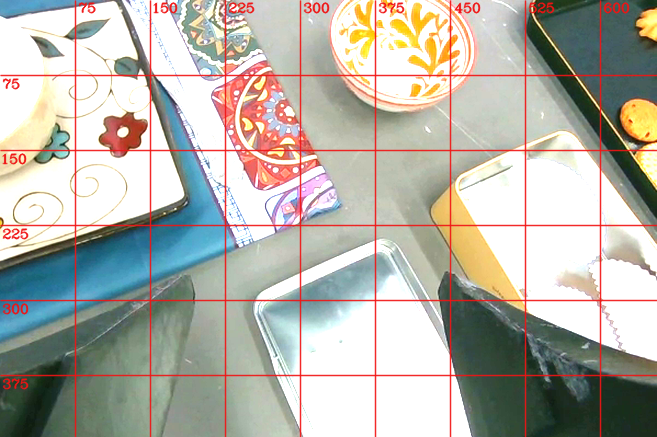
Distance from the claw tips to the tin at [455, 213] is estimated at 19.4 cm.
